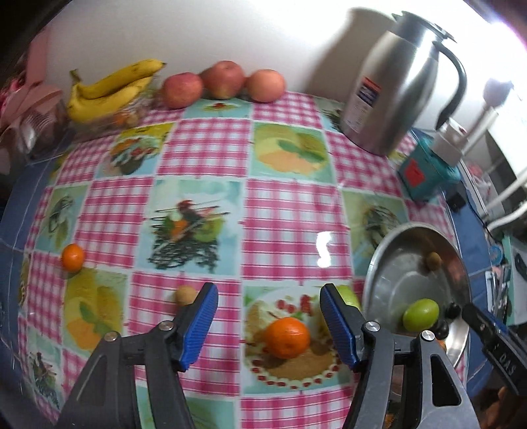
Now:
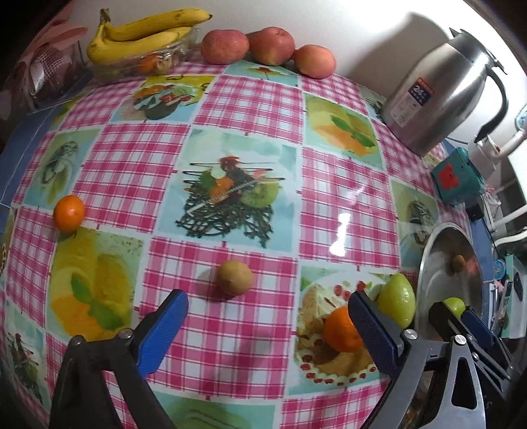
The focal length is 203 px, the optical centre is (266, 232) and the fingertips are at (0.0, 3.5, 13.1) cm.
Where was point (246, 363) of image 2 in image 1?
[204, 365]
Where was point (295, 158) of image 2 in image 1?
[239, 192]
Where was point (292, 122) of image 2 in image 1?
[238, 157]
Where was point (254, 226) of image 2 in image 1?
[204, 257]
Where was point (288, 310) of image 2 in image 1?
[235, 323]
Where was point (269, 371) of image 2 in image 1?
[224, 372]
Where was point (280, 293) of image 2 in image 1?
[227, 309]
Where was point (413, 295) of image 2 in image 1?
[357, 304]
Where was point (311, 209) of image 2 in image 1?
[253, 236]
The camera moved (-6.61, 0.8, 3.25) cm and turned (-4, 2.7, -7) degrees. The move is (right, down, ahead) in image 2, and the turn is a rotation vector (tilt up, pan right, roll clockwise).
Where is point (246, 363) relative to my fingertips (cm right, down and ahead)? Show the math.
Match in image 1: (204, 365)
Lens distortion: too large to triangulate
Estimated depth ≈ 13.2 cm
Right of the camera ≈ -1.6 cm
Down from the camera ≈ 10.1 cm
Offset = (right, down, depth) − fingertips = (-1.6, 10.1, 13.2) − (0.0, 3.5, 13.1) = (-1.6, 6.6, 0.1) cm
Would closing now pinch that exact spot? no
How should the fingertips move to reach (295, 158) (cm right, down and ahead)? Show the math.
Match in image 1: (239, 192)
Lens distortion: small
Corrected for the turn = (239, 192) rotated by (4, -2.7, 7) degrees = (235, 173)
Parallax in x = 235 − 295 = -60 px
Pixels from centre = 235 − 266 = -31 px
Depth = (focal length × move right − pixels from centre × move ahead) / parallax = (203 × (-6.61) − (-31) × 3.25) / (-60) = (-1341.83 − (-100.75)) / (-60) = -1241.08 / (-60) = 20.7 cm
Right of the camera ≈ 3.1 cm
Down from the camera ≈ -7.9 cm
Offset = (right, down, depth) − fingertips = (3.1, -7.9, 20.7) − (0.0, 3.5, 13.1) = (3.1, -11.4, 7.6) cm
Would closing now pinch that exact spot? no
